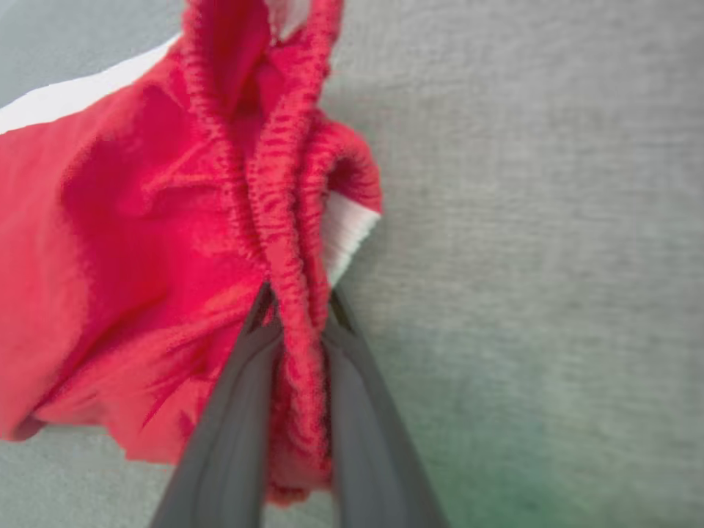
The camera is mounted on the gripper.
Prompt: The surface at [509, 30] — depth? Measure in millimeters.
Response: 113 mm

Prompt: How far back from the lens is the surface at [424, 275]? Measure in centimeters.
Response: 10.2 cm

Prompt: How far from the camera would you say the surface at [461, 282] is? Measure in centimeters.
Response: 9.9 cm

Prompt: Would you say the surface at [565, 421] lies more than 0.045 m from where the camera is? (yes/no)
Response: yes

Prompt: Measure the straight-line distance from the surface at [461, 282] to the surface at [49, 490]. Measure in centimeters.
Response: 18.5 cm

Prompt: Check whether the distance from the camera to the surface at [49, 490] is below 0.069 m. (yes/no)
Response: no

